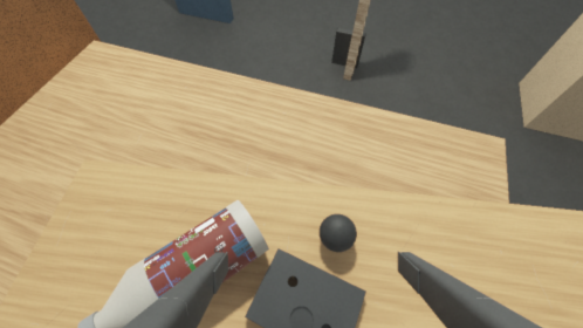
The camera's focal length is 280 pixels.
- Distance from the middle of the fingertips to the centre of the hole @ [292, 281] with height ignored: 17 mm
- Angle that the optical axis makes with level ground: 59°
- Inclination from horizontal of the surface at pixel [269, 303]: 0°
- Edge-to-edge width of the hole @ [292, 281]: 11 mm
